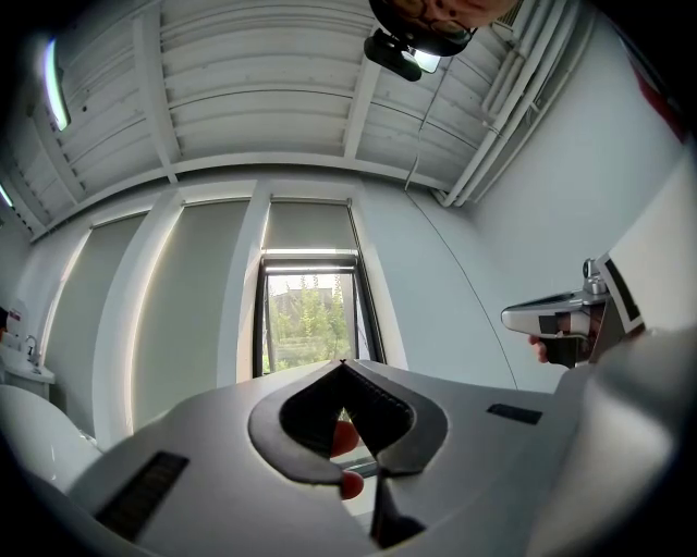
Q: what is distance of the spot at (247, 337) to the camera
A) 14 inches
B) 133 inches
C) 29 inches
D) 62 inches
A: C
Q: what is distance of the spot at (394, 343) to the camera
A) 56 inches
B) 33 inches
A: B
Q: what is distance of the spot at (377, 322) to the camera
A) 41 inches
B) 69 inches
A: A
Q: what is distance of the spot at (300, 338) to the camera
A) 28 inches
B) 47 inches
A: B
